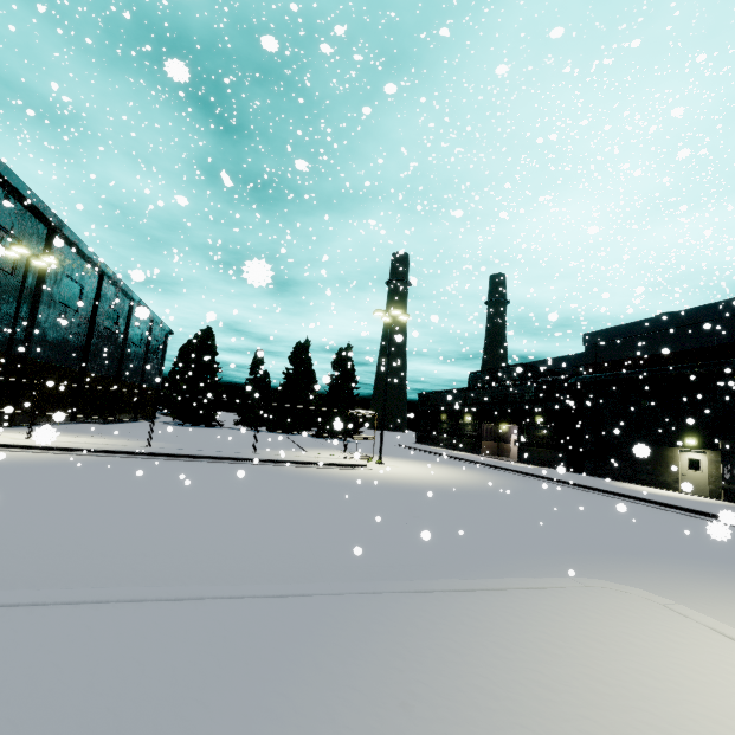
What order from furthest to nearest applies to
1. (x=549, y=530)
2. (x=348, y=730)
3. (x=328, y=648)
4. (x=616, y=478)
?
(x=616, y=478) > (x=549, y=530) > (x=328, y=648) > (x=348, y=730)

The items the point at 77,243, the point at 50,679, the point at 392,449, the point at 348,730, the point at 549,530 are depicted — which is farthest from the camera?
the point at 392,449

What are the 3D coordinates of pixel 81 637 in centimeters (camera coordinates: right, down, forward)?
(-285, 269, 374)

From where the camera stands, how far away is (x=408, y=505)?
12743 mm

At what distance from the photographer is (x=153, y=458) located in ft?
59.4

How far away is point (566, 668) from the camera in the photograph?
4.00m

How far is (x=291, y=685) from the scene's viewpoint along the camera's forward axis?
3338 mm

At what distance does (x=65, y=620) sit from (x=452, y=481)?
18011 millimetres

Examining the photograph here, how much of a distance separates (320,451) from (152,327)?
144ft

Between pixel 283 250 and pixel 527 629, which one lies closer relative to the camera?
pixel 527 629

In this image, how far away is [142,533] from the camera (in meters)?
7.72

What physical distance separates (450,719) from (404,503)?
10.1 m

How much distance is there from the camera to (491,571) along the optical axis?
7.43 m

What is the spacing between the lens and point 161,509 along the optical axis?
9574mm

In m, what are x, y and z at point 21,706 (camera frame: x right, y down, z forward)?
(-2.64, 2.59, 2.86)

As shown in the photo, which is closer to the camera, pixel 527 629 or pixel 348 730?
pixel 348 730

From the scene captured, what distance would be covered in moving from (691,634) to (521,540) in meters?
4.91

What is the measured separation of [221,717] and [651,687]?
412cm

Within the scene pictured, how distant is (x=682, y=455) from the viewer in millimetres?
22919

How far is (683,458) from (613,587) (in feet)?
72.8

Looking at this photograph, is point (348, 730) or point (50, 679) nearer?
point (348, 730)

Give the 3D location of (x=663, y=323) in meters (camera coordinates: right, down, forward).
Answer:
(19.06, -2.78, 24.62)

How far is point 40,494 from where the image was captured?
9987 mm
